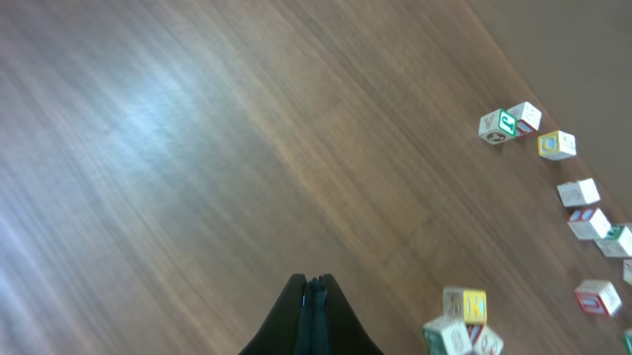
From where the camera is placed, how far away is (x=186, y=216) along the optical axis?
0.274m

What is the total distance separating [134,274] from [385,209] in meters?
0.240

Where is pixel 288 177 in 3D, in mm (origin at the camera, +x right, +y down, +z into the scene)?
(-27, 0, 313)

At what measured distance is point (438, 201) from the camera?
368 mm

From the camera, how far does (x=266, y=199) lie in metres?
0.301

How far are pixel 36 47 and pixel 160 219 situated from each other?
0.175m

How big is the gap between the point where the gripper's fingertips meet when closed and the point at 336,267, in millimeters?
222

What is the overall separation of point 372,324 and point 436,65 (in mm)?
325

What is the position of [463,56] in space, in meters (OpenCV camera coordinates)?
(0.202, -0.167, 0.436)

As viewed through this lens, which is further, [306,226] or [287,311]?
[306,226]

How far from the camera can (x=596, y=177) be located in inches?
18.73

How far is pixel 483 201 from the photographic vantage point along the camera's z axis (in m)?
0.390

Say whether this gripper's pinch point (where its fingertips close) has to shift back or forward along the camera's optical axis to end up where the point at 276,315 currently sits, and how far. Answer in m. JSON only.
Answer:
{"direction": "back", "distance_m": 0.027}

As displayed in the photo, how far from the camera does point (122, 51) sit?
28.5cm

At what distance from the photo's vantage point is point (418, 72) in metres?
0.401

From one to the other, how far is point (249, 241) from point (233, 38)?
8.02 inches

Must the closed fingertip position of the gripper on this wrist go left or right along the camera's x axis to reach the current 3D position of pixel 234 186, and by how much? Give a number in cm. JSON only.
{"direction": "left", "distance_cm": 7.4}

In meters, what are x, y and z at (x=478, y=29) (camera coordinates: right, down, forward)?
(0.235, -0.217, 0.461)

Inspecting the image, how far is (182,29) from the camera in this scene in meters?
0.309

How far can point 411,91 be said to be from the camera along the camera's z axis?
1.281ft

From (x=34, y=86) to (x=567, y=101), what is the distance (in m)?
0.617

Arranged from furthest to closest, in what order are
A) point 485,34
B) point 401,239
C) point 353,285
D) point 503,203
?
point 485,34 → point 503,203 → point 401,239 → point 353,285

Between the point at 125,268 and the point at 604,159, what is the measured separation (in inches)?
24.21

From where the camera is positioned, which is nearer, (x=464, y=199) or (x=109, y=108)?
(x=109, y=108)

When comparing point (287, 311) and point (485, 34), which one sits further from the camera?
point (485, 34)

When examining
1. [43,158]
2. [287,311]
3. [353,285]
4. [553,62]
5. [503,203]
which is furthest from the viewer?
[553,62]

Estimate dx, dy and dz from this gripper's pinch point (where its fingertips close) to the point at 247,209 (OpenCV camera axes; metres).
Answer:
(-0.062, -0.005, 0.198)
